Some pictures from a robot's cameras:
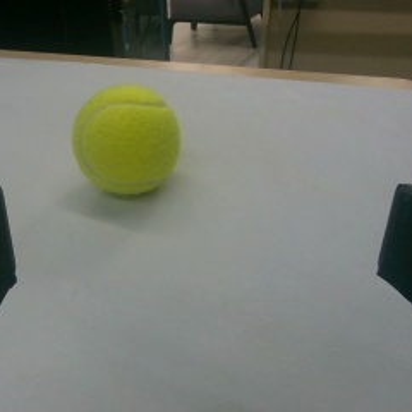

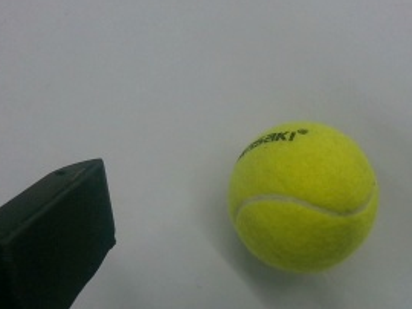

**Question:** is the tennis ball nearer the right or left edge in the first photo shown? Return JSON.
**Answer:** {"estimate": "left"}

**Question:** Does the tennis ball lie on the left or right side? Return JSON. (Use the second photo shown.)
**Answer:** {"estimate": "right"}

